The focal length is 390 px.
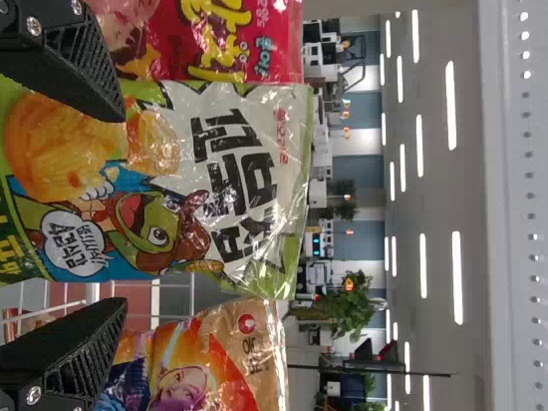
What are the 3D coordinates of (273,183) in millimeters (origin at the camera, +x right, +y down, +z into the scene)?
(0, -16, 277)

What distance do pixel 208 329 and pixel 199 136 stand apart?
0.453 ft

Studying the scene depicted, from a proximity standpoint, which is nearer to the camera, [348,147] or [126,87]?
[126,87]

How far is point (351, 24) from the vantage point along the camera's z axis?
8800mm

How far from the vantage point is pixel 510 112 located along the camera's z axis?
308 millimetres

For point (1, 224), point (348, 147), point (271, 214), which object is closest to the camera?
point (1, 224)

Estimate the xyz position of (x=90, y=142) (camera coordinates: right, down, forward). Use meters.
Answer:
(-0.110, -0.038, 0.235)

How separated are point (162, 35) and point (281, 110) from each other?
0.102 meters

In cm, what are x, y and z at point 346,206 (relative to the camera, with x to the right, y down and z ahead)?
(159.6, 3.3, 868.8)

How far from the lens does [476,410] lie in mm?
4439

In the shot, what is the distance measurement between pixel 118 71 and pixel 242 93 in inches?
3.68

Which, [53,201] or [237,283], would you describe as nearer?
[53,201]

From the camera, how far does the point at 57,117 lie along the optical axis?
0.229 metres

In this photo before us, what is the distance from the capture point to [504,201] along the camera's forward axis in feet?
1.000

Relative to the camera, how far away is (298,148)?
0.289 metres

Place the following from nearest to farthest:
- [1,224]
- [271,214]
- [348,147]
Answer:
[1,224] < [271,214] < [348,147]

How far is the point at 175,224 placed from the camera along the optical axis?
0.257 m

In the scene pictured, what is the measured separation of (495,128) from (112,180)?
0.287 metres

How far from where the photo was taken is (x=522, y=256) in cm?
30.0

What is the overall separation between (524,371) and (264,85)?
0.295 meters

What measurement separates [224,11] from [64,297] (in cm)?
27.8

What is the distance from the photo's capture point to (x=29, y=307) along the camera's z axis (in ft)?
1.036

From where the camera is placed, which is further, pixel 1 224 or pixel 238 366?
pixel 238 366
